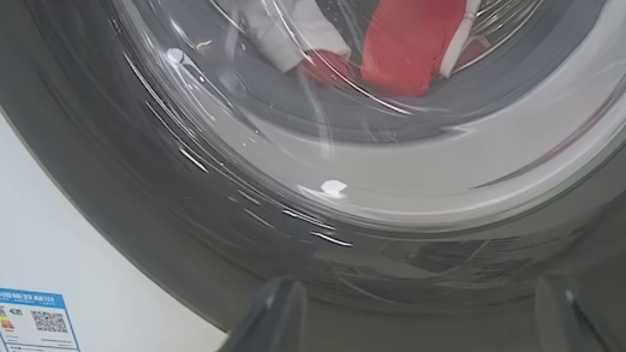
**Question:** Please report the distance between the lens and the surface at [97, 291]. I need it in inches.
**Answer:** 20.4 in.

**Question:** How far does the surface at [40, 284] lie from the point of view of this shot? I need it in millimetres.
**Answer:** 518 mm.

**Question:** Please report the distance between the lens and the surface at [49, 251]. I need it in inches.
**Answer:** 19.4 in.

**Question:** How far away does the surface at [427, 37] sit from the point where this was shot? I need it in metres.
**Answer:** 0.442 m.

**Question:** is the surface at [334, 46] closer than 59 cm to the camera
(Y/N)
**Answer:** Y.

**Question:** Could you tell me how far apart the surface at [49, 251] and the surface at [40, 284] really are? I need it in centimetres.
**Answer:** 4.2 cm.

